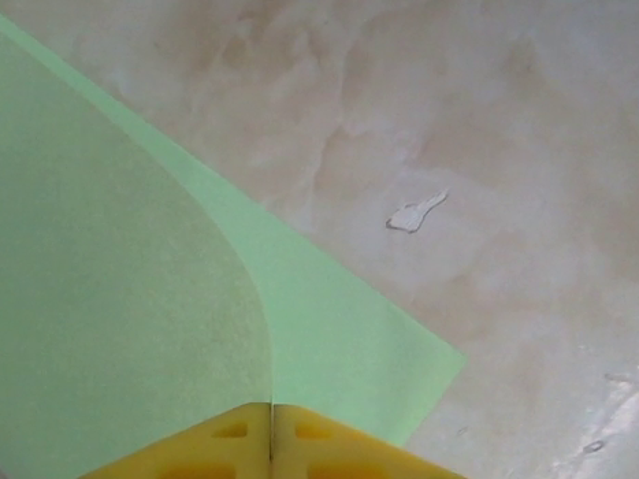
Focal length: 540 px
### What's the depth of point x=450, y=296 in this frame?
14.1 cm.

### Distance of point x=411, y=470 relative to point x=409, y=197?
8.5 cm.

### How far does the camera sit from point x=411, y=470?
7.0 cm.

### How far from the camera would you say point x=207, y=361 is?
13.8 cm.

